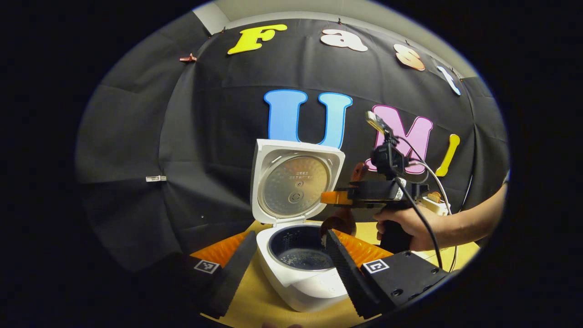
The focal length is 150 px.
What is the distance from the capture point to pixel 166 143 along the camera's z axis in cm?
48.0

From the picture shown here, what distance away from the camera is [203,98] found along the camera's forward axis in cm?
50.6

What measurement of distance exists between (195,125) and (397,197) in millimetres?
738

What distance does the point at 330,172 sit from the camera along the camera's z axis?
38.9 centimetres

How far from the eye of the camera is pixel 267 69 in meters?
0.46

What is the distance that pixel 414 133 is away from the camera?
17.59 inches

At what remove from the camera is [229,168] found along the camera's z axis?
23.61 inches

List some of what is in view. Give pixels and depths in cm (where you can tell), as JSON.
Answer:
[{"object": "wooden table", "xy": [255, 300]}, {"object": "rice cooker", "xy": [298, 269], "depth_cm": 21.5}, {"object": "wooden spoon", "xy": [340, 223]}]

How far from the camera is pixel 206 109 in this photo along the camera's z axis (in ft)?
1.71

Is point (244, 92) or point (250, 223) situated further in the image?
point (250, 223)

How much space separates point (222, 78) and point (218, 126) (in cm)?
26.1

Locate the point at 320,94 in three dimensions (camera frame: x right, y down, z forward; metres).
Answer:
(0.106, -0.309, 0.467)

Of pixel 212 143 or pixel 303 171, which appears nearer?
pixel 303 171

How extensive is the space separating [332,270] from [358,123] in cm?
52.9

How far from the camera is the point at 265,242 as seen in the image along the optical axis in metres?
0.30

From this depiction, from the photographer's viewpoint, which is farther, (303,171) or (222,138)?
(222,138)

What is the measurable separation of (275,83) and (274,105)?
0.11m

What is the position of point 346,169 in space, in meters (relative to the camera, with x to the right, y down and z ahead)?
(0.218, 0.001, 0.553)
